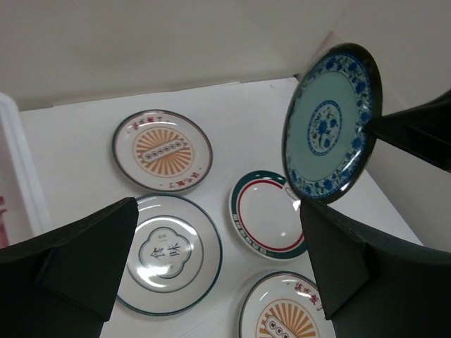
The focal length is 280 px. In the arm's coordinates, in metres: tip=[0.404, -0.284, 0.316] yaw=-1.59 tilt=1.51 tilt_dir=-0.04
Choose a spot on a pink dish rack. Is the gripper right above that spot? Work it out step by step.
Pink dish rack: pixel (24, 211)
Going straight down, the gripper lands at: (149, 301)
Gap right in the image ~ -0.138 m
Gap up in the image ~ 0.043 m
Image right, in the arm's axes = (cos(yaw), sin(yaw)) = (cos(-1.59), sin(-1.59)) = (-0.019, -1.000)
Image up, in the arm's axes = (-sin(yaw), cos(yaw)) = (1.000, -0.019)
Move = gap right * image right + gap up * image up = -0.138 * (-0.019, -1.000) + 0.043 * (1.000, -0.019) = (0.046, 0.137) m
Target = tip + move = (0.404, -0.284) + (0.046, 0.137) = (0.450, -0.147) m
Length of the move = sqrt(0.046**2 + 0.137**2) = 0.145 m
Lined up (within 0.02 m)? 0.145 >= 0.02, so no
